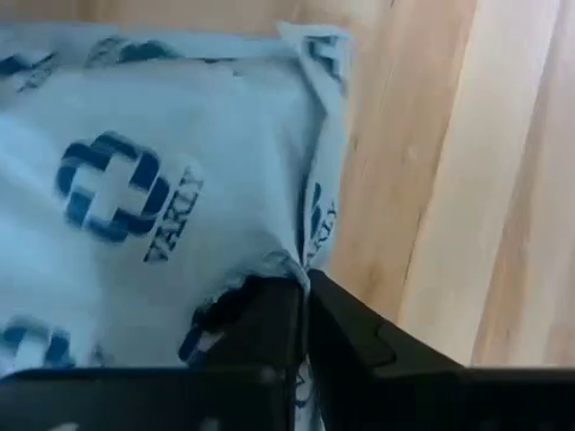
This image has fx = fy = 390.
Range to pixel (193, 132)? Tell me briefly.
The image puts pixel (193, 132) at a depth of 118mm.
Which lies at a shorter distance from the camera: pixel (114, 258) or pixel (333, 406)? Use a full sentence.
Comparing how far pixel (114, 258) and pixel (333, 406) are from the camera, the nearer is pixel (333, 406).
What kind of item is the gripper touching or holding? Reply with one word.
Packet
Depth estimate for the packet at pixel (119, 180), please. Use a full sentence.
Relative to the camera, the packet at pixel (119, 180) sits at a depth of 114mm.
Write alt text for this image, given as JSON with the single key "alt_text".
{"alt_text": "A dark gripper at a pale packet with blue printed logos, lying on a light wooden surface."}
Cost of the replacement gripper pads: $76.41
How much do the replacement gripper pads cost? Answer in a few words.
They cost $76.41.
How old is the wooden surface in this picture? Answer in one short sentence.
The photo doesn't show how old the wooden surface is, so I can't tell.
